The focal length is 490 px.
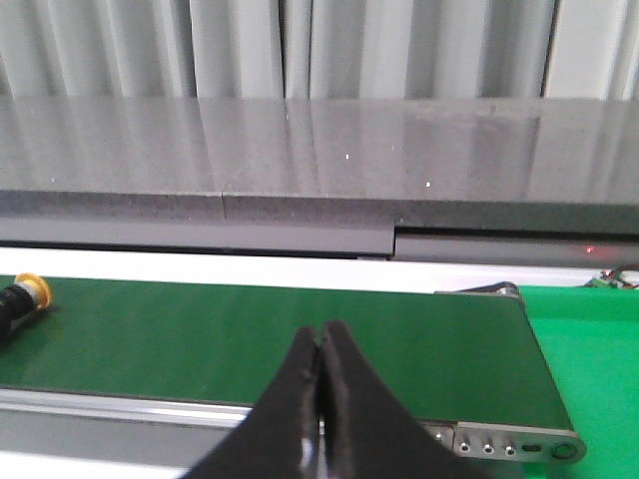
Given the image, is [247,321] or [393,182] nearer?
[247,321]

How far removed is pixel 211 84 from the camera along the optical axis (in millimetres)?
1202

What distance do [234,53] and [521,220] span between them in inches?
33.23

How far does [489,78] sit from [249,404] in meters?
1.051

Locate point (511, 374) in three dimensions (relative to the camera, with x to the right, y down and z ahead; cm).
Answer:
(13.8, 10.7, 36.1)

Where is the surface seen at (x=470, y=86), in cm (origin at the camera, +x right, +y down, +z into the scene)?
(34.7, -33.6, 115.5)

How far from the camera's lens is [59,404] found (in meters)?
0.372

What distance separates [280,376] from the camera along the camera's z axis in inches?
3.50

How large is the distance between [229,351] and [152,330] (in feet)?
0.255

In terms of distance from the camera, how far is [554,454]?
317 millimetres

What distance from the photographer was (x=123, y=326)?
0.430 metres

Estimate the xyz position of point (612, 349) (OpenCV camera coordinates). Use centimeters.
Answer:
(27.9, 11.7, 47.7)

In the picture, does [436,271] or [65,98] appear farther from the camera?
[65,98]

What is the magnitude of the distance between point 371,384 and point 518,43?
120.5cm

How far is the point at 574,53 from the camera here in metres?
1.064

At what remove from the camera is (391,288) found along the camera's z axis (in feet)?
1.916

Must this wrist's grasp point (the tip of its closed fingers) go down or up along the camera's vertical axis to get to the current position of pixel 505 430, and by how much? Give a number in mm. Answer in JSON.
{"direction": "down", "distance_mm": 97}

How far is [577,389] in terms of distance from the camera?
43.2 cm

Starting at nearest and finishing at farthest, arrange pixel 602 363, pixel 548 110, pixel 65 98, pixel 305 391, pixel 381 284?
pixel 305 391, pixel 602 363, pixel 381 284, pixel 548 110, pixel 65 98

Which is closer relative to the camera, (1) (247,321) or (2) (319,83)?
(1) (247,321)

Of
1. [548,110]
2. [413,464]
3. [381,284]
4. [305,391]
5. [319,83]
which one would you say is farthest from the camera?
[319,83]

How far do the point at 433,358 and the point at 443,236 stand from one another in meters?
0.278

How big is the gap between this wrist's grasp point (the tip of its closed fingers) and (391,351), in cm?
28.3

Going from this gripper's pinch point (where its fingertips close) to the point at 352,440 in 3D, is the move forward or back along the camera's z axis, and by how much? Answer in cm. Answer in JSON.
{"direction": "back", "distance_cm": 4.8}

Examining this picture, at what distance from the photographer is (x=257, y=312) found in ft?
1.441

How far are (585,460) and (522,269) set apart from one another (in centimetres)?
28.0

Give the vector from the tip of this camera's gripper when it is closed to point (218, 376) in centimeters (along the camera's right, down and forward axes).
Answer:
(-8.0, 8.0, 25.4)
